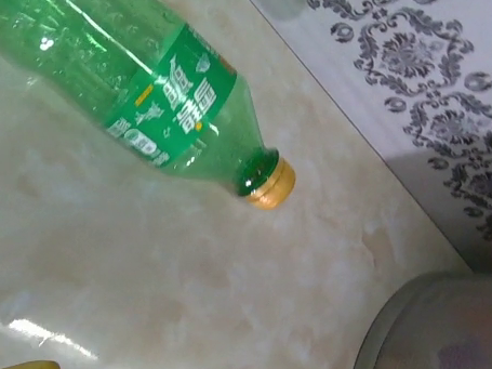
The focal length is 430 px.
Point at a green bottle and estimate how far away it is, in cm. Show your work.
Pixel: (80, 26)
Opposite edges: (93, 120), (174, 13)
Size in the image = sqrt((174 - 93)**2 + (120 - 13)**2) = 134 px
Actual size ~ 5.7 cm
Distance = focal length * actual size / size in the image = 430 * 5.7 / 134 = 18.3 cm
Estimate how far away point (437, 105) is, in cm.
26.1
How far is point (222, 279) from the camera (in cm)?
25.8
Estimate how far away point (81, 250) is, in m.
0.212
